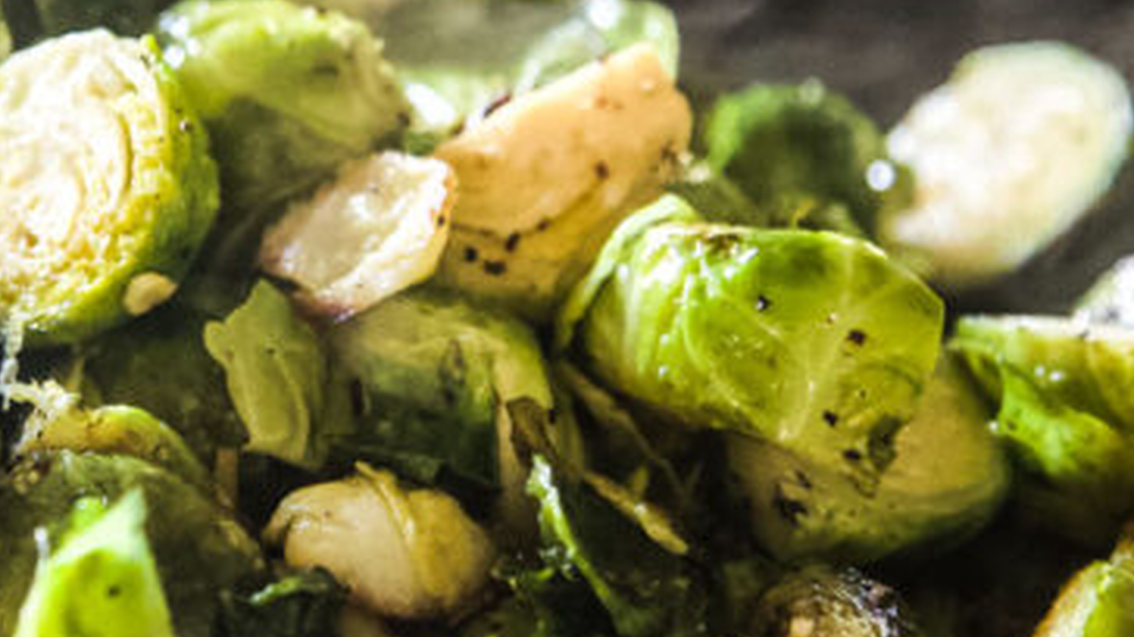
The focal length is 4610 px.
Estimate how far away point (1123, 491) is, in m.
0.498
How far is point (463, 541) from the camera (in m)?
0.479
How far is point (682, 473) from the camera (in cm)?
49.9
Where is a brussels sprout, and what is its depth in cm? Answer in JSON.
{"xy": [760, 332], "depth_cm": 47.9}
